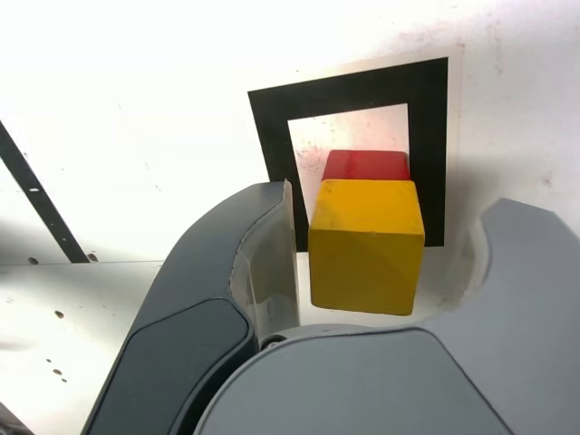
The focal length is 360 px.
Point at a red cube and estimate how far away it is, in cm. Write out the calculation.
Pixel: (365, 165)
Endpoints: (326, 164), (407, 165)
Size in pixels = √((407 - 326)² + (165 - 164)²) = 81 px
Actual size ≈ 3.9 cm
Distance = focal length · actual size / size in pixels = 360 · 3.9 / 81 = 17.3 cm
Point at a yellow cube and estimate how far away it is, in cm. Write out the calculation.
Pixel: (367, 245)
Endpoints: (309, 246), (422, 248)
Size in pixels = √((422 - 309)² + (248 - 246)²) = 113 px
Actual size ≈ 4.0 cm
Distance = focal length · actual size / size in pixels = 360 · 4.0 / 113 = 12.7 cm
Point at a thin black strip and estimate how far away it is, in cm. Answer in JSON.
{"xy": [37, 195], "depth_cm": 25.7}
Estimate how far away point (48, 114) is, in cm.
21.7
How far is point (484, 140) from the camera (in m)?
0.174
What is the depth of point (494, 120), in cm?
16.9
